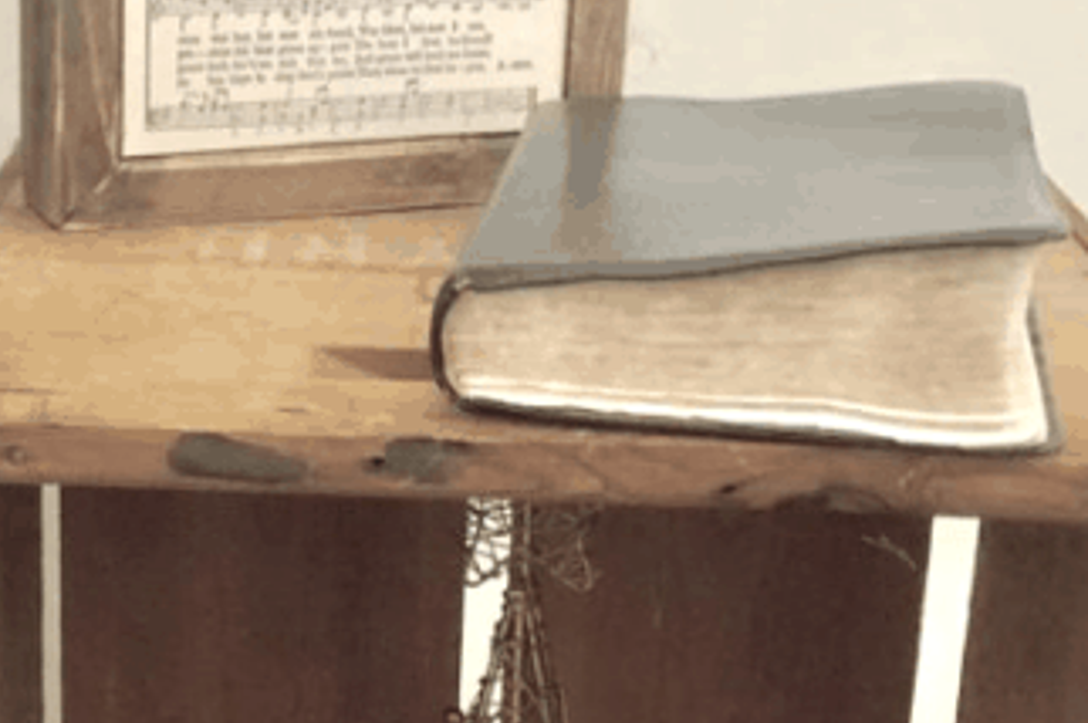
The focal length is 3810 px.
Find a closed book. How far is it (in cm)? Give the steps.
Position in the image: (765, 265)
Edge pixels: (447, 278), (1062, 231)
Size in pixels = sqrt((1062 - 447)**2 + (278 - 231)**2) = 617 px
True size ~ 15.3 cm
Distance from the camera = focal length * true size / size in pixels = 3810 * 15.3 / 617 = 94.5 cm
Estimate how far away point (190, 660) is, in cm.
125.3
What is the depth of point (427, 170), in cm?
113.2
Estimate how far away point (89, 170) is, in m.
1.100
